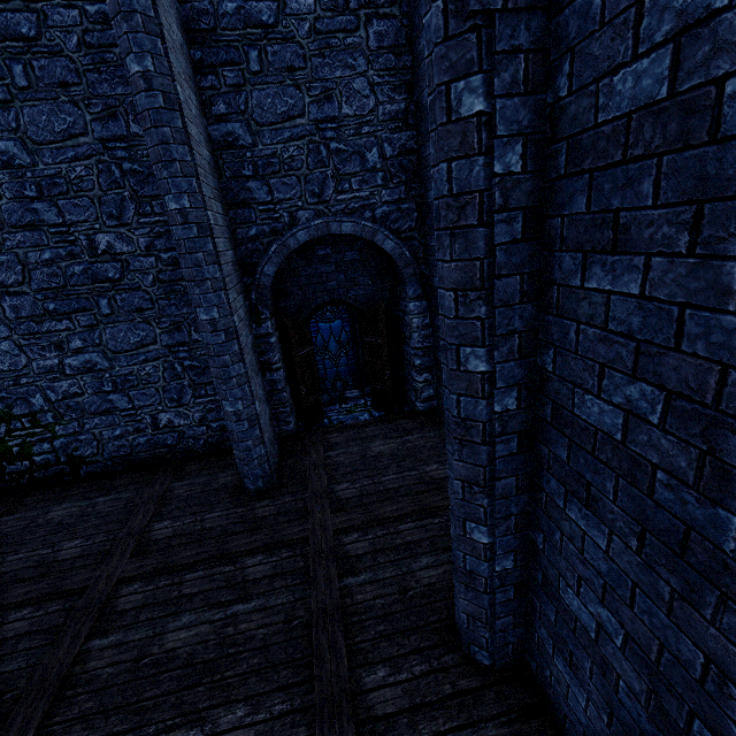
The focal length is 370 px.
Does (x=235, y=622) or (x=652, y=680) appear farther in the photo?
(x=235, y=622)

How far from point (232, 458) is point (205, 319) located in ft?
11.6

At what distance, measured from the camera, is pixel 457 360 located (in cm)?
256

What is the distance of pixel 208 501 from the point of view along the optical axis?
6445mm

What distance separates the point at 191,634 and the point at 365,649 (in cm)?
204

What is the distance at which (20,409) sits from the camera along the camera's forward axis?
7.06 metres

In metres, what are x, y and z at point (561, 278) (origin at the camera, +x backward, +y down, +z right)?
(-2.12, -0.51, 1.12)

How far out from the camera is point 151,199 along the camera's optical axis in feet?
20.8

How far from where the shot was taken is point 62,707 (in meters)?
3.67

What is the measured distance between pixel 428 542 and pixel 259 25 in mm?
8260

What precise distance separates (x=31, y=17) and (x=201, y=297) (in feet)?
15.8

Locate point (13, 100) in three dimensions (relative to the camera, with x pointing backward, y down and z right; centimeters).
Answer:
(-563, -409, -543)

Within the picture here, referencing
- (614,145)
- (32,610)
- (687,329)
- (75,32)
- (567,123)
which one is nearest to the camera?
(687,329)

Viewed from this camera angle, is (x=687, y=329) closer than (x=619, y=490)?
Yes

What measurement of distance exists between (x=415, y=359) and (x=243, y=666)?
18.9 feet

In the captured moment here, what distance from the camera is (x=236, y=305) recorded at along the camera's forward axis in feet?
19.5

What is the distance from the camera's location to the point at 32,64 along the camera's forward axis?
554 cm

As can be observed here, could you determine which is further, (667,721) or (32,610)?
(32,610)

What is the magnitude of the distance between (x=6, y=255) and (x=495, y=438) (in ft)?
27.2

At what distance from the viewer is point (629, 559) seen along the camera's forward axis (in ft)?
6.48

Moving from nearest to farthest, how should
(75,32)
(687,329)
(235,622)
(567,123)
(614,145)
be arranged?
(687,329) → (614,145) → (567,123) → (235,622) → (75,32)

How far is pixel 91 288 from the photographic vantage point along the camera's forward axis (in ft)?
21.7

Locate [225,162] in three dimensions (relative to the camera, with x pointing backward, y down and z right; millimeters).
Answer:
(-6344, -3539, -2448)
